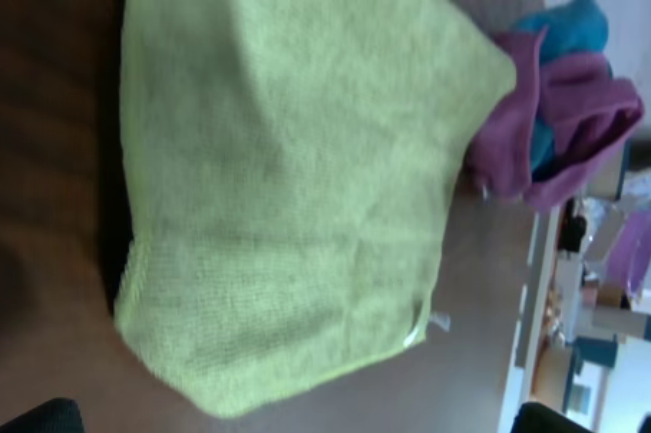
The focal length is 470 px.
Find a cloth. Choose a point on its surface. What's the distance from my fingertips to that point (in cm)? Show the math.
Where the fingertips would meet: pixel (287, 423), depth ≈ 9.5 cm
Cloth: pixel (585, 102), depth ≈ 38.1 cm
Forward = object depth - fingertip depth = 38.1 - 9.5 = 28.6 cm
Right of the fingertips ≈ 24.4 cm
Down from the fingertips ≈ -16.3 cm
Total distance = √(forward² + right² + down²) = √(28.6² + 24.4² + (-16.3)²) = 41.0 cm
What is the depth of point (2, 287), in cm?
10.8
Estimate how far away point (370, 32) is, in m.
0.20
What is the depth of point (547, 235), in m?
1.06
